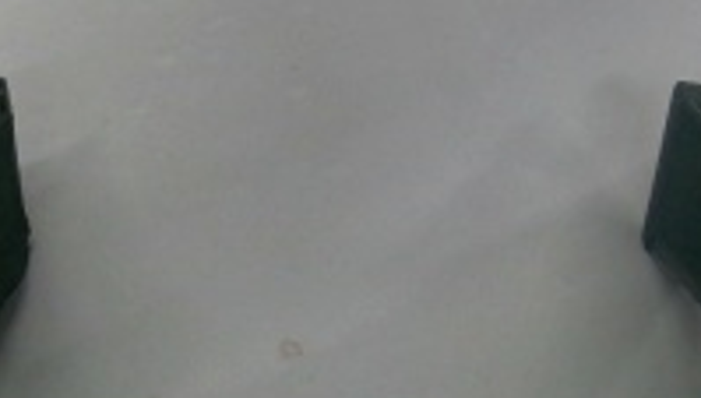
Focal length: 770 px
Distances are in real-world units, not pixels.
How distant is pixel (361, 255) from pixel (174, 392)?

It comes to 29 mm.

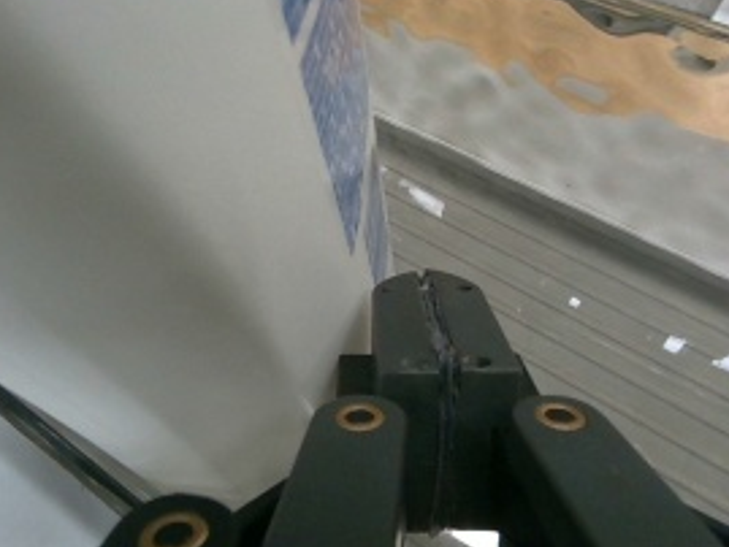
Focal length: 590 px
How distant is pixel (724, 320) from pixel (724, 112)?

It comes to 65 mm.

